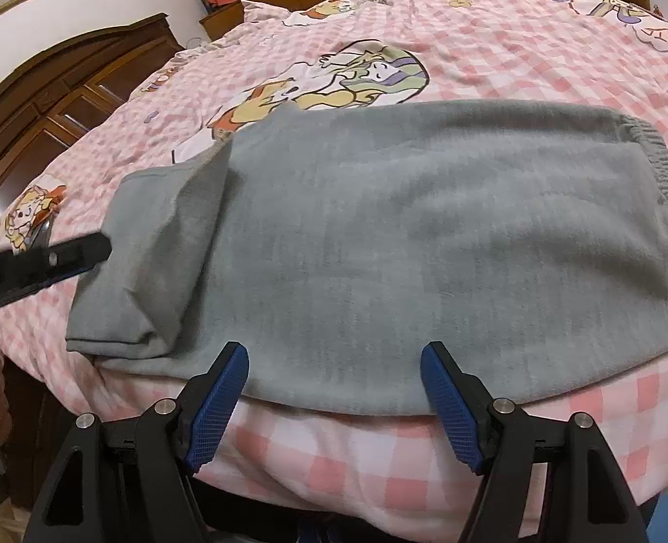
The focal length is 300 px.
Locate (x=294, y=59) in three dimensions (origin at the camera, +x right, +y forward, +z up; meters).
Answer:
(-0.066, 0.403, 0.348)

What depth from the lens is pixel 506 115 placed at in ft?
0.479

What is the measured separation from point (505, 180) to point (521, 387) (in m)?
0.099

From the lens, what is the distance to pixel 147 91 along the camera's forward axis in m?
0.646

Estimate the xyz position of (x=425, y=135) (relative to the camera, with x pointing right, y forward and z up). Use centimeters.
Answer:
(5.6, 16.6, 8.3)

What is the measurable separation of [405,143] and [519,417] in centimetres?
15.7

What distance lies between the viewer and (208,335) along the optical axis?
16.3 cm

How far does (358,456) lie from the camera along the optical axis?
0.350 ft

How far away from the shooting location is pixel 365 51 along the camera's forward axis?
315mm

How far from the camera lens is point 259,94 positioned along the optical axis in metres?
0.357

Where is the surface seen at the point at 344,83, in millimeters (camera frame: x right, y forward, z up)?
(11, 264, 192)

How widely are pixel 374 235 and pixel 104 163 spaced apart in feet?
2.166

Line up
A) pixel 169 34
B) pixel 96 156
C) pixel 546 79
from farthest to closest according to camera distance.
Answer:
pixel 169 34
pixel 96 156
pixel 546 79

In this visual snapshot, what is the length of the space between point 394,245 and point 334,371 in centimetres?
6.5

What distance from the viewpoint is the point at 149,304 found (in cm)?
15.4

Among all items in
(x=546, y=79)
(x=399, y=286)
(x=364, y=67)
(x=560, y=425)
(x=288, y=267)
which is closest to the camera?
(x=560, y=425)

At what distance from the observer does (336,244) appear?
14.9 centimetres

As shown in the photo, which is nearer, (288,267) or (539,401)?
(539,401)

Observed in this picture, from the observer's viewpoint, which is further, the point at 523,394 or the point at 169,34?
the point at 169,34

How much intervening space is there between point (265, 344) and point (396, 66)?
0.308 m

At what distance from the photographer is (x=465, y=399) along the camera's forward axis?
77mm

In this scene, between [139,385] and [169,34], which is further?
[169,34]

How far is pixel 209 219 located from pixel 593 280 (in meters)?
0.214
